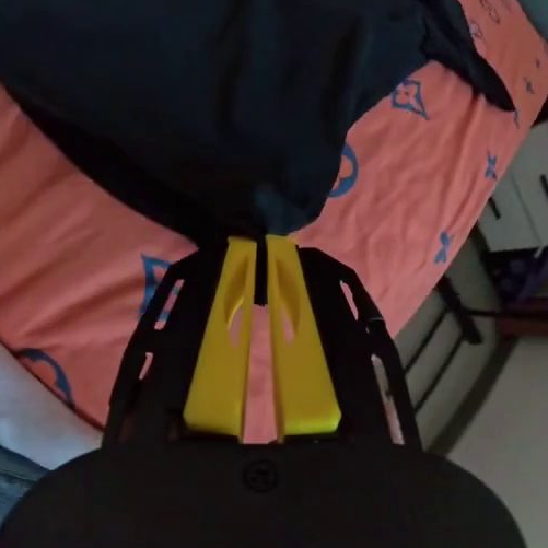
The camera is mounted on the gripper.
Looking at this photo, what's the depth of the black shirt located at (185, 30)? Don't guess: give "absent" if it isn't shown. Looks like 20.0cm.
